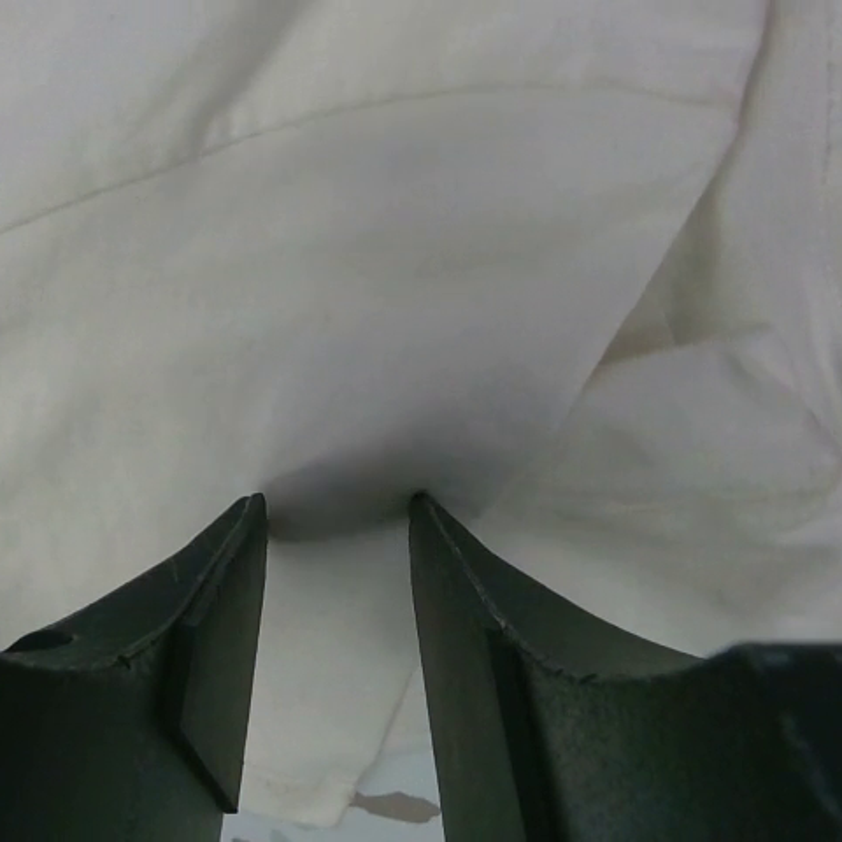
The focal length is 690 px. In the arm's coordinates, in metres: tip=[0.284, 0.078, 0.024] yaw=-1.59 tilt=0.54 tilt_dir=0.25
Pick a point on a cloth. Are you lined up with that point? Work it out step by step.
Cloth: pixel (120, 267)
Where the gripper would land: (342, 495)
Error right in the image ≈ -0.048 m
Error up in the image ≈ 0.051 m
Image right, in the arm's axes = (cos(yaw), sin(yaw)) = (cos(-1.59), sin(-1.59)) = (-0.019, -1.000)
Image up, in the arm's axes = (-sin(yaw), cos(yaw)) = (1.000, -0.019)
Move = error right × image right + error up × image up = -0.048 × (-0.019, -1.000) + 0.051 × (1.000, -0.019) = (0.052, 0.047) m
New position = tip + move = (0.284, 0.078) + (0.052, 0.047) = (0.336, 0.125) m
Length of the move = √(0.052² + 0.047²) = 0.070 m
Lined up (within 0.02 m)? 0.070 ≥ 0.02, so no
